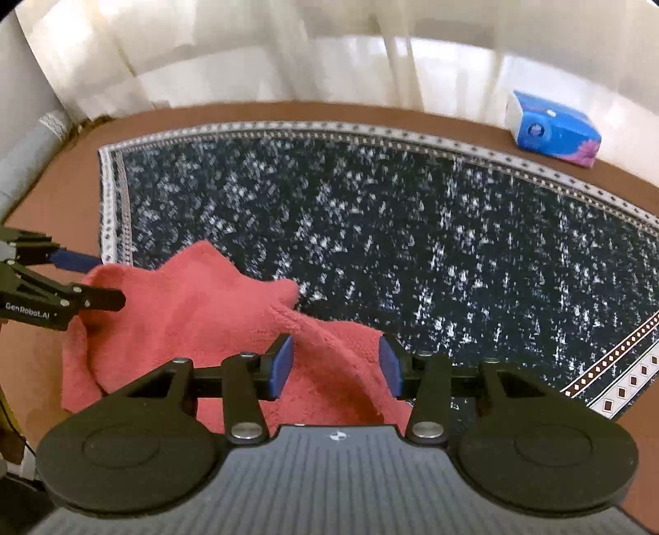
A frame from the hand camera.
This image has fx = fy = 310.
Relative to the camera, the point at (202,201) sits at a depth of 333 mm.
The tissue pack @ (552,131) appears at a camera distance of 299 mm.
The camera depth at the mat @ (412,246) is 260 mm.
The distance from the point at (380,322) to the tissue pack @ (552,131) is 340 mm.
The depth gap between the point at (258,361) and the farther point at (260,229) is 198 mm.
